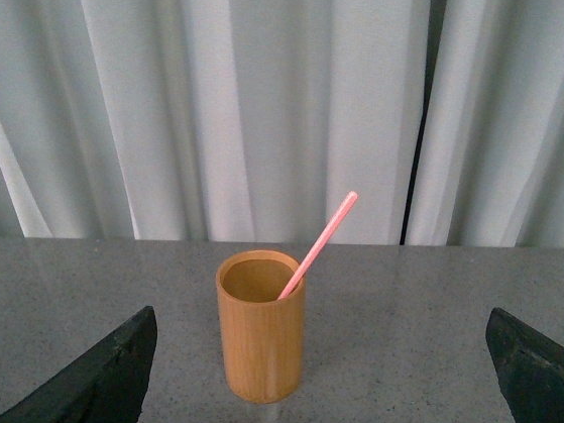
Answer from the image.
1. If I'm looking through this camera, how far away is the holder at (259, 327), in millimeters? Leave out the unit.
332
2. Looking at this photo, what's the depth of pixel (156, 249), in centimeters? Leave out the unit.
64
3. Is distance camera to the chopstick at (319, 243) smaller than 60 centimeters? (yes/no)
yes
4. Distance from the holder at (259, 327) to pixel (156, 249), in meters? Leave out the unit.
0.36
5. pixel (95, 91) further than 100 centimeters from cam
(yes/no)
no
